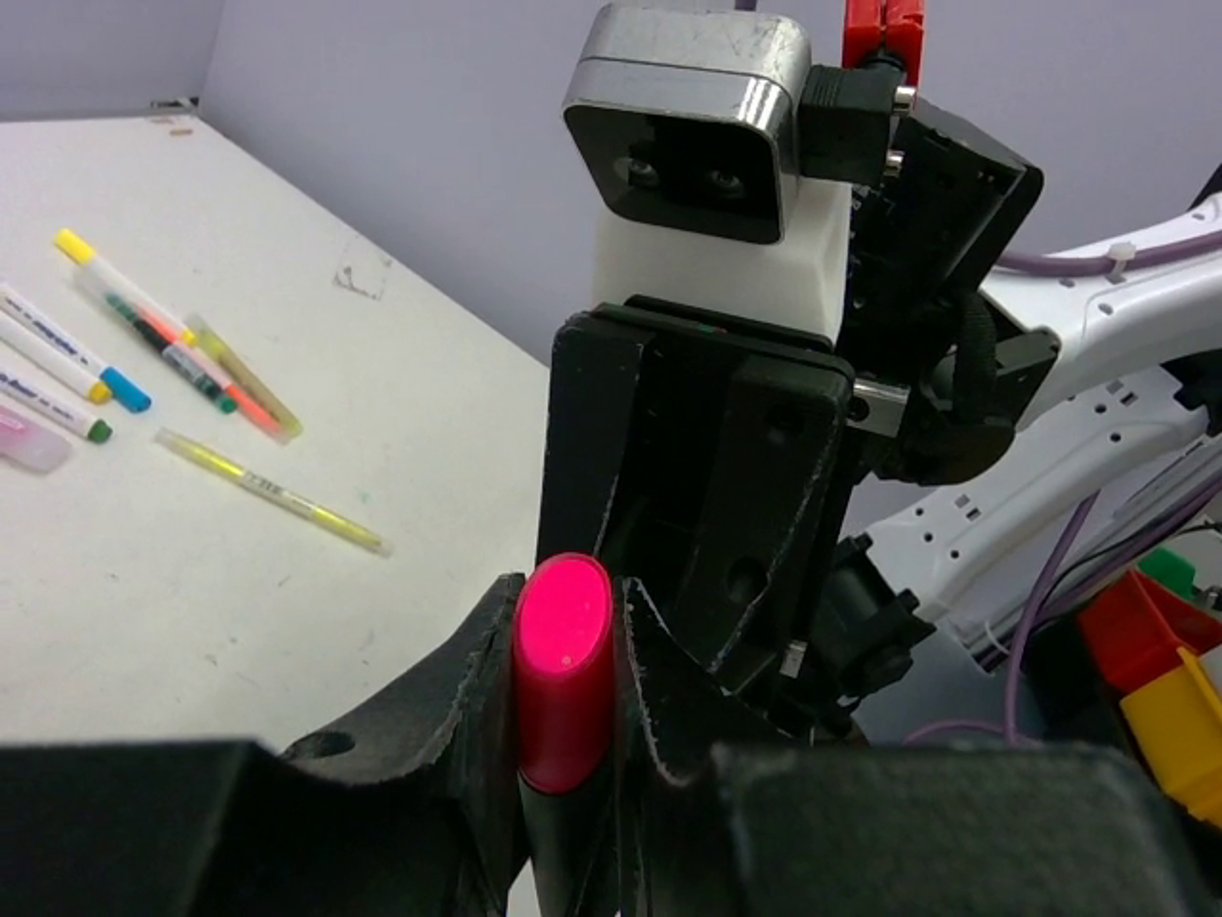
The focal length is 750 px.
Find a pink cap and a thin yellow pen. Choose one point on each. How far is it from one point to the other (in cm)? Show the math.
Pink cap: at (566, 606), depth ≈ 11.9 cm
Thin yellow pen: at (197, 453), depth ≈ 44.4 cm
Gap across the image ≈ 24.8 cm
Depth gap = 44.4 - 11.9 = 32.5 cm
Distance = sqrt(gap across the image^2 + depth gap^2) = sqrt(24.8^2 + 32.5^2) = 40.9 cm
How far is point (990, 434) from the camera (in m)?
0.264
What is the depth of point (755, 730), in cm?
7.7
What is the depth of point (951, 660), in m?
0.764
